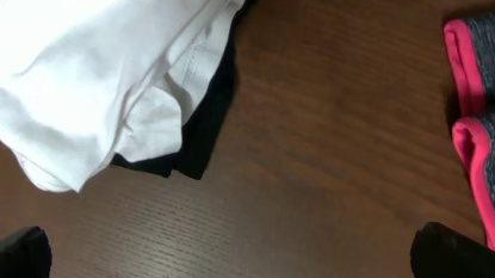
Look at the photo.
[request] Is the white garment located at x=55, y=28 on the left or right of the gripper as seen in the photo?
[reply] left
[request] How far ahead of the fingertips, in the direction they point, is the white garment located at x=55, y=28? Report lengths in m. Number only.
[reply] 0.146
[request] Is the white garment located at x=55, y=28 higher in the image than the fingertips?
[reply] yes
